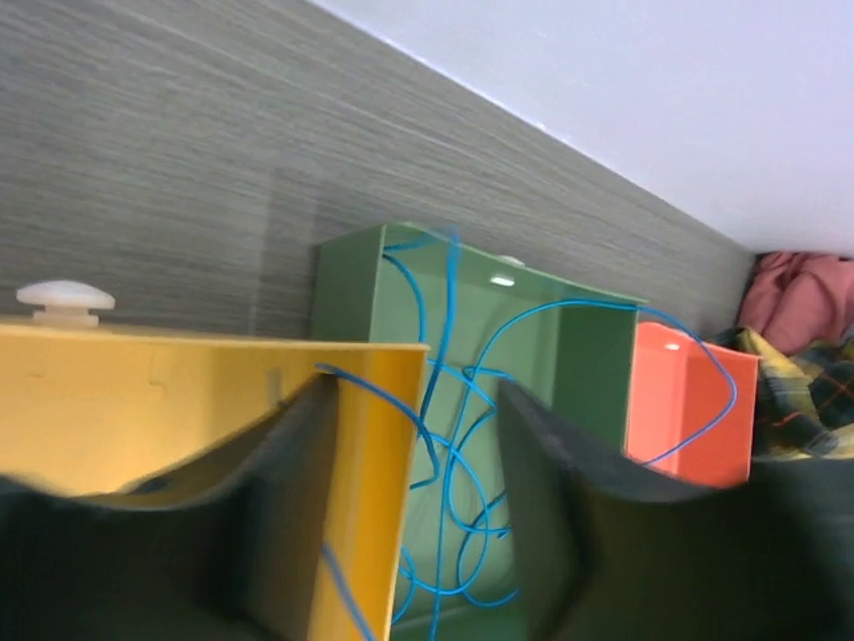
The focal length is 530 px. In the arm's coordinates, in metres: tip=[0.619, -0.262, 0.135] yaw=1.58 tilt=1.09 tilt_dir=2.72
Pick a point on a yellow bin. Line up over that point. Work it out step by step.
Yellow bin: at (104, 403)
Going straight down, the gripper lands at: (274, 376)
Error right in the image: about -0.063 m
Error up in the image: about -0.009 m
Image right, in the arm's axes = (cos(yaw), sin(yaw)) = (cos(1.58), sin(1.58)) = (-0.009, 1.000)
Image up, in the arm's axes = (-sin(yaw), cos(yaw)) = (-1.000, -0.009)
Move = error right * image right + error up * image up = -0.063 * (-0.009, 1.000) + (-0.009) * (-1.000, -0.009) = (0.010, -0.063) m
Target = tip + move = (0.619, -0.262) + (0.010, -0.063) = (0.629, -0.325) m
Length of the move = sqrt(0.010^2 + (-0.063)^2) = 0.064 m
Lined up to begin with (within 0.02 m)? 0.064 >= 0.02, so no
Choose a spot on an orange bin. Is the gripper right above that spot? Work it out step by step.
Orange bin: at (681, 390)
Going straight down, the gripper lands at: (274, 376)
Error right in the image: about 0.371 m
Error up in the image: about -0.022 m
Image right, in the arm's axes = (cos(yaw), sin(yaw)) = (cos(1.58), sin(1.58)) = (-0.009, 1.000)
Image up, in the arm's axes = (-sin(yaw), cos(yaw)) = (-1.000, -0.009)
Move = error right * image right + error up * image up = 0.371 * (-0.009, 1.000) + (-0.022) * (-1.000, -0.009) = (0.019, 0.371) m
Target = tip + move = (0.619, -0.262) + (0.019, 0.371) = (0.638, 0.109) m
Length of the move = sqrt(0.019^2 + 0.371^2) = 0.371 m
Lined up (within 0.02 m)? 0.371 >= 0.02, so no
